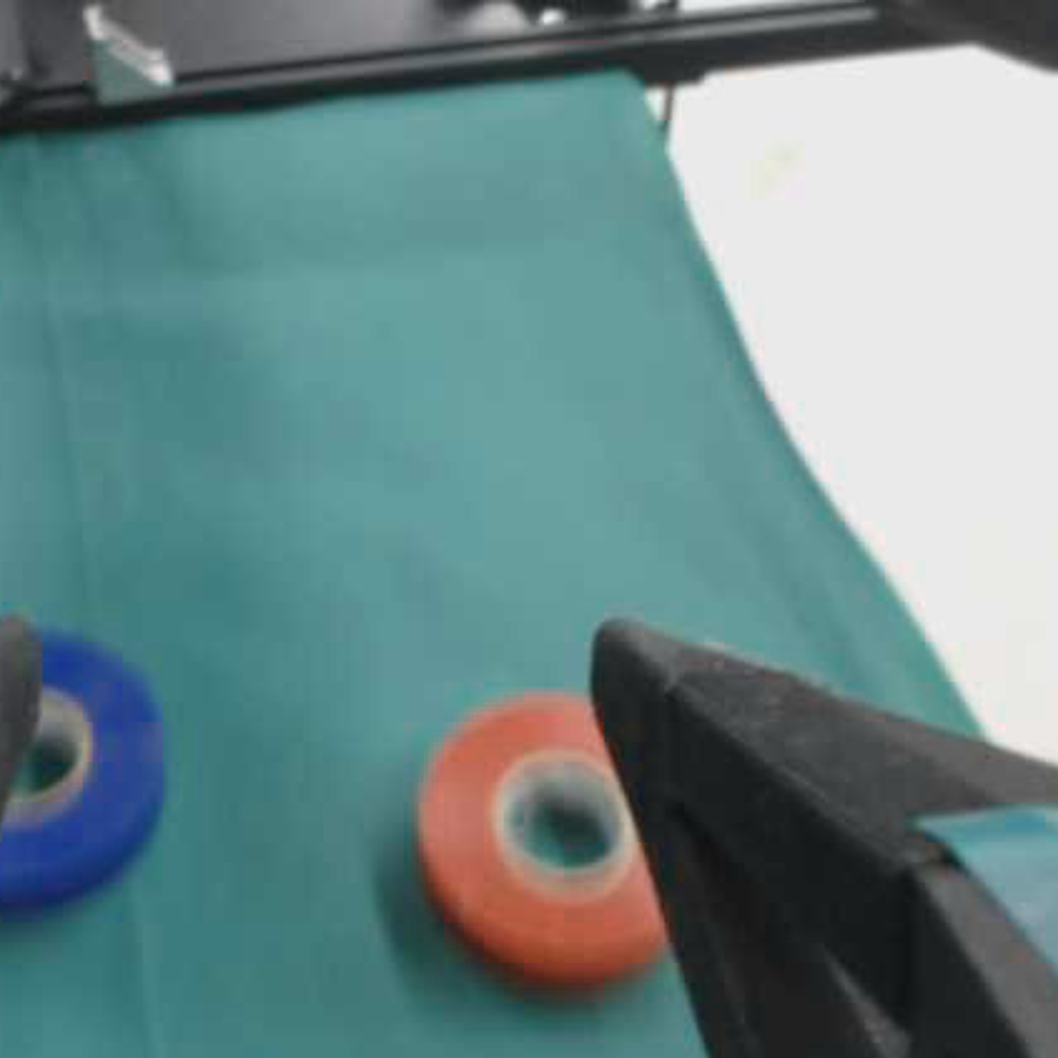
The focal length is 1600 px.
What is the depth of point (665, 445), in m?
0.522
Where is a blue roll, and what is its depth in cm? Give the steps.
Pixel: (68, 833)
Endpoints: (57, 903), (115, 659)
Size in the image = sqrt((115 - 57)^2 + (903 - 659)^2) = 251 px
Real size: about 6.9 cm
Distance = focal length * real size / size in the image = 1600 * 6.9 / 251 = 44.0 cm
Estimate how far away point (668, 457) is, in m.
0.518
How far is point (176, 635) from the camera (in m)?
0.468
